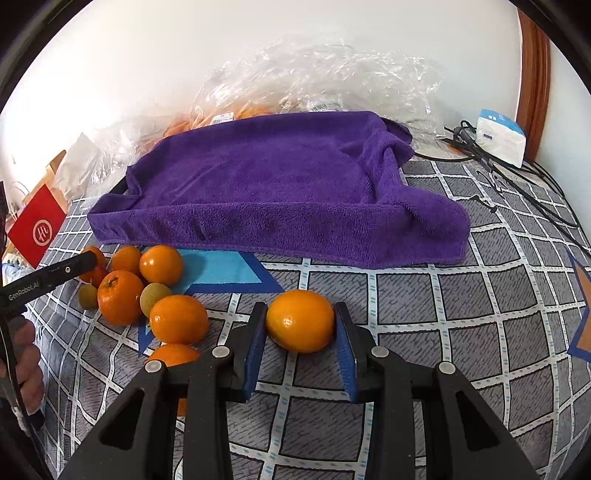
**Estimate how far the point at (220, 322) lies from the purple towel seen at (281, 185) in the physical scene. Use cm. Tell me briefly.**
approx 13.4 cm

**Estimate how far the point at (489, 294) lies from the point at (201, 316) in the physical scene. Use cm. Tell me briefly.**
approx 18.1 cm

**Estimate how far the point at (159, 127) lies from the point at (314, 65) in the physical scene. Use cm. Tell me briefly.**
approx 31.9 cm

